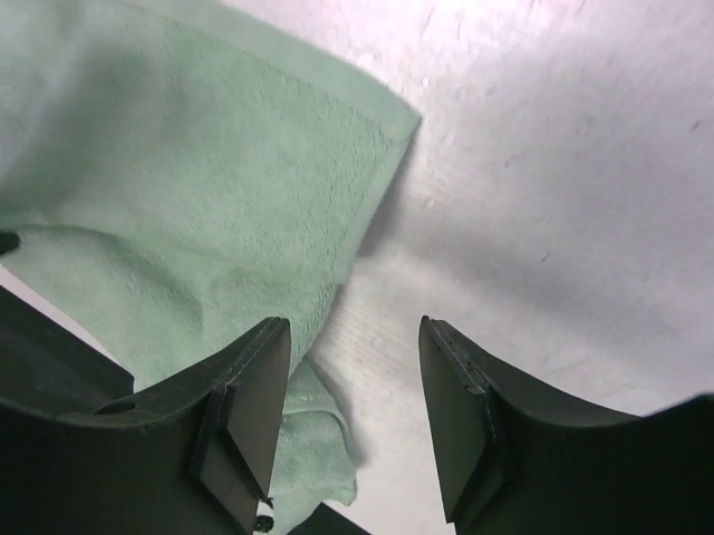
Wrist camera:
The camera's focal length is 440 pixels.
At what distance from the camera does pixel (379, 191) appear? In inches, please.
About 7.7 in

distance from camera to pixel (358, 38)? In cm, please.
About 17.7 cm

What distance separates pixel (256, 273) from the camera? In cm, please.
About 23.6 cm

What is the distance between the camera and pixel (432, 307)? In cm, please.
About 21.1 cm

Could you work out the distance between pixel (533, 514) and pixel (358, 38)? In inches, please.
About 6.8 in

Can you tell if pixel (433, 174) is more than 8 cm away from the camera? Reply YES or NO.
YES

